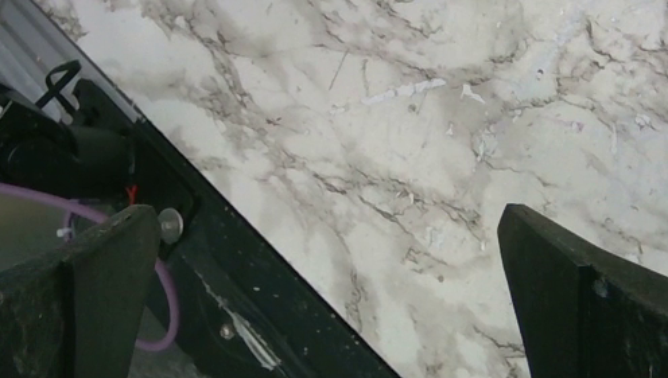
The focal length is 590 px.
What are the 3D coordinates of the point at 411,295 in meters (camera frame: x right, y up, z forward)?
(0.050, -0.068, 0.382)

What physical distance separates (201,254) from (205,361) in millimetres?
84

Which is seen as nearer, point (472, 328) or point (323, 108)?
point (472, 328)

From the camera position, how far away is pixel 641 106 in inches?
11.93

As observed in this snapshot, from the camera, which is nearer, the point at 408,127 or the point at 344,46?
the point at 408,127

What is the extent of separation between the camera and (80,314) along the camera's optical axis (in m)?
0.108

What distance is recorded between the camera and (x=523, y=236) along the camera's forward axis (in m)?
0.131

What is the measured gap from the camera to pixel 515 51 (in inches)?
13.37

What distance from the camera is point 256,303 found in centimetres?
45.5

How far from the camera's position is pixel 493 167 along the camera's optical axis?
1.145 feet

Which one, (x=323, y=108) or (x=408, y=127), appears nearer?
(x=408, y=127)

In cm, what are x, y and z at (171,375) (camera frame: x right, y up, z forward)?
(-13.5, -15.5, 50.3)

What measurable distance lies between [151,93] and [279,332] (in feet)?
0.784

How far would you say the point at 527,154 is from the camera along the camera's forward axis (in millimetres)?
338

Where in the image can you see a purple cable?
(170, 291)

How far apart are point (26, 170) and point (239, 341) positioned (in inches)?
7.90

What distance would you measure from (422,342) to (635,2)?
0.780 feet

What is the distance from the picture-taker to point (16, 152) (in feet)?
1.353
